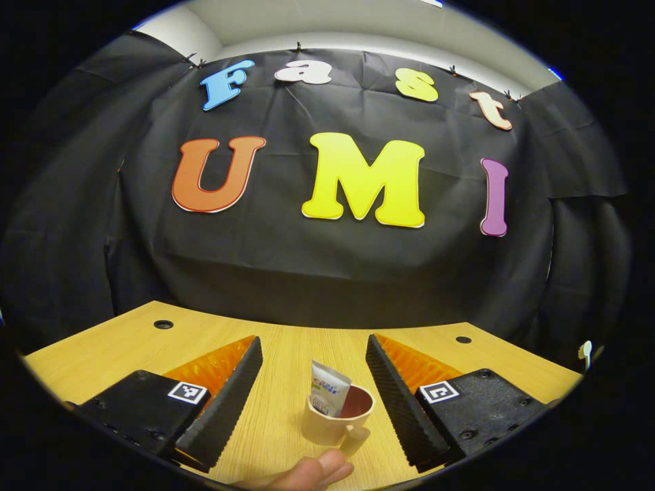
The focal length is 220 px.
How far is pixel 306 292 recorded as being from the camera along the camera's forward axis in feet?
1.78

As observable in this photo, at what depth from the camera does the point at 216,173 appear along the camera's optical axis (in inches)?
20.92

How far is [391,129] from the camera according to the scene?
56.9 cm

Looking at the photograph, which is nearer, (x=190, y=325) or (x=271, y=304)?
(x=190, y=325)

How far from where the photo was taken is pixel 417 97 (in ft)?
1.94

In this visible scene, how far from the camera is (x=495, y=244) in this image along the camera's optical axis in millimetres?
581

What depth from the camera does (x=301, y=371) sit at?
1.103 ft

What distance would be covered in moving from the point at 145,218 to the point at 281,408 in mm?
654

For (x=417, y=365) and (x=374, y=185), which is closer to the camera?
(x=417, y=365)

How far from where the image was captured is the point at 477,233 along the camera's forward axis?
1.872 ft

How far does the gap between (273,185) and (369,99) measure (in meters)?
0.48

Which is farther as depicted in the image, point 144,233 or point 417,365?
point 144,233

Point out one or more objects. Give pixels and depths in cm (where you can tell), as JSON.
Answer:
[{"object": "tan cup", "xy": [327, 426]}, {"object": "wooden desktop", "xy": [286, 354], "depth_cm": 39.2}]

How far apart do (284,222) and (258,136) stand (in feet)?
1.06

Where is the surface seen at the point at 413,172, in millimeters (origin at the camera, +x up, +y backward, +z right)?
(238, -563, 250)

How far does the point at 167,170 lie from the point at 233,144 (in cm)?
23.2

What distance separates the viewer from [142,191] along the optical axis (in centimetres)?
47.1

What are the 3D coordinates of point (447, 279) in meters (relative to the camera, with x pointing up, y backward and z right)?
(-0.112, -0.578, 0.363)
